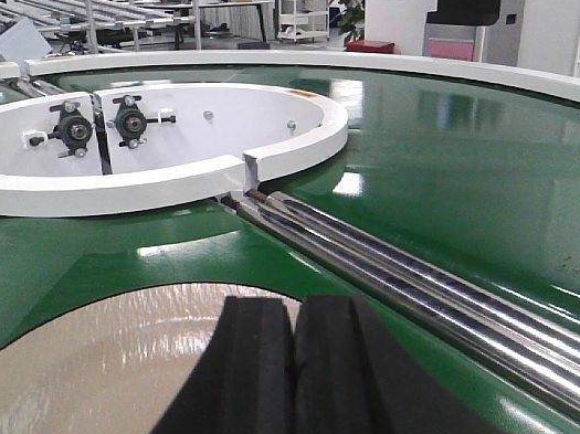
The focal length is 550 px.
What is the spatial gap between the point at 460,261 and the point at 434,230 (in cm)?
6.6

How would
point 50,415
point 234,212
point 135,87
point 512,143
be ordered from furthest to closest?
point 135,87
point 512,143
point 234,212
point 50,415

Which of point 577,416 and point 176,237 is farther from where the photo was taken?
point 176,237

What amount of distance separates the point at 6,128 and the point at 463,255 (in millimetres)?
763

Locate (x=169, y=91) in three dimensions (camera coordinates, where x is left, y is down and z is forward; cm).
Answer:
(23.6, -24.7, 105.8)

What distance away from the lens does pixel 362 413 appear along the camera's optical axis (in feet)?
0.276

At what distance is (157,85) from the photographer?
3.457 feet

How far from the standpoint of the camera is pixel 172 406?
0.085 meters

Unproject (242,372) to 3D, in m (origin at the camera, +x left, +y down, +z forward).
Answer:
(0.008, 0.025, 0.090)

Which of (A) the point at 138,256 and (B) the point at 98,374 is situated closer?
(B) the point at 98,374

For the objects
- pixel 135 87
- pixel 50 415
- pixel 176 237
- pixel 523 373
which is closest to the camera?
pixel 50 415

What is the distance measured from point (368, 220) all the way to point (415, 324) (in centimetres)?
18.0

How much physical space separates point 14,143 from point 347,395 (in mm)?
961

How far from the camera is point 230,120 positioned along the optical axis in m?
1.074

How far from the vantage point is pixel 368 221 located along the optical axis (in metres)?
0.573

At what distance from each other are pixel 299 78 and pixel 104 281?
957 millimetres

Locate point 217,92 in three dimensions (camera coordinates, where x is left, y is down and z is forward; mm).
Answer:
(144, -247, 1064)

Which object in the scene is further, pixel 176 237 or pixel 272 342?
pixel 176 237

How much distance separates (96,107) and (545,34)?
2.620 m

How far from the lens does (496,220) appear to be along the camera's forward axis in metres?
0.565

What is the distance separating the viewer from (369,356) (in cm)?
9.4

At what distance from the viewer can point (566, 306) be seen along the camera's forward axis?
41.9cm

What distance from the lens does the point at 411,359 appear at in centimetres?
9.5
